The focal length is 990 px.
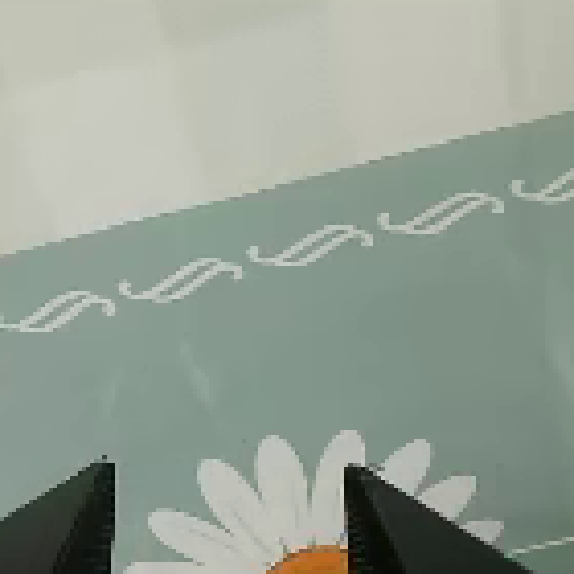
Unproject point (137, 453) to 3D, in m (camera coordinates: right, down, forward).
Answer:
(-0.042, 0.046, 0.272)

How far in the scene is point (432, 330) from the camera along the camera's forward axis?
26.8cm

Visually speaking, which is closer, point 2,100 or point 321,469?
point 2,100

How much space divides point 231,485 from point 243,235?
0.075 metres

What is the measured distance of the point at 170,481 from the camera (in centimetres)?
27.7

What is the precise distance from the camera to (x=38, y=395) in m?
0.262

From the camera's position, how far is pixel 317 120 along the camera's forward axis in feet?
0.800

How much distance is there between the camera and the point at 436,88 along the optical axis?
0.244 meters

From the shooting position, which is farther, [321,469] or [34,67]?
[321,469]

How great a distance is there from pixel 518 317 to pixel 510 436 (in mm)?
37

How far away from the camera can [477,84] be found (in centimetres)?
24.5

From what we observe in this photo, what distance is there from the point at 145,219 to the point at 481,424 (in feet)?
0.367

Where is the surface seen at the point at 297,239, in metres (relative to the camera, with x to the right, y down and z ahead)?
(0.003, -0.012, 0.254)

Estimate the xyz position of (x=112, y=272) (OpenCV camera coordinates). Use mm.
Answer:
(-45, -4, 251)

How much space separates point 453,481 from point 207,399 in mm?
78

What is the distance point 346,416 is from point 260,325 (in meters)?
0.038

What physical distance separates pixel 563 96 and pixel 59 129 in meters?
0.124

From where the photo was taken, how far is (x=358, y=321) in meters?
0.265

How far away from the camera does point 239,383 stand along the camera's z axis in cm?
26.7

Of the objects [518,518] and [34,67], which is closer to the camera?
[34,67]

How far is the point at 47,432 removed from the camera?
26.6cm
